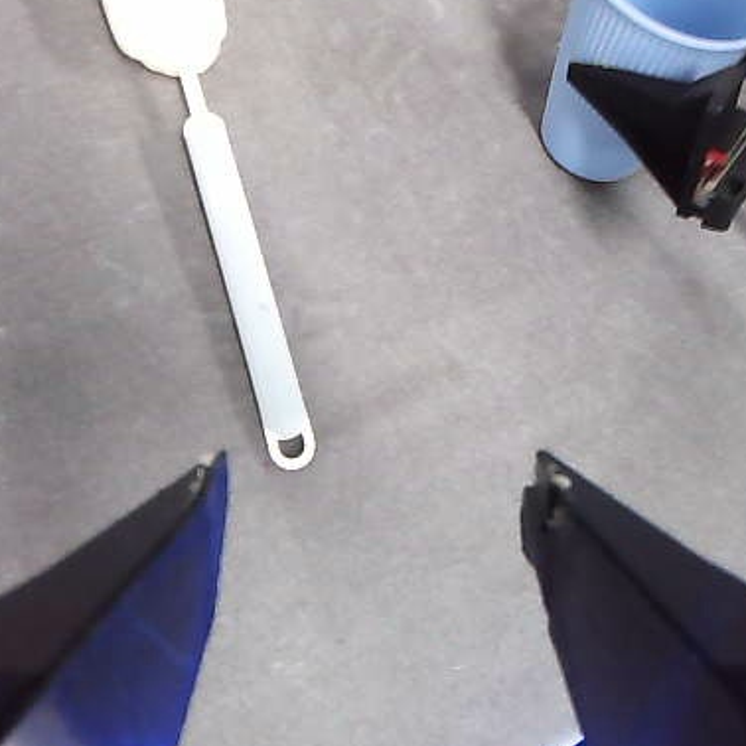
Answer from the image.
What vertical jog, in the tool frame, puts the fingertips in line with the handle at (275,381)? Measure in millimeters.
Down: 90 millimeters.
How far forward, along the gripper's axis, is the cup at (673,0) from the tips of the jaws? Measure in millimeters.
Approximately 351 millimeters.
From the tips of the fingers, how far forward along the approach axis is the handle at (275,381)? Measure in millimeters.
Approximately 232 millimeters.
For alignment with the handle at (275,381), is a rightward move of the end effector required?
No.
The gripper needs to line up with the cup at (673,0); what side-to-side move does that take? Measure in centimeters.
Right: 14.0 centimeters.
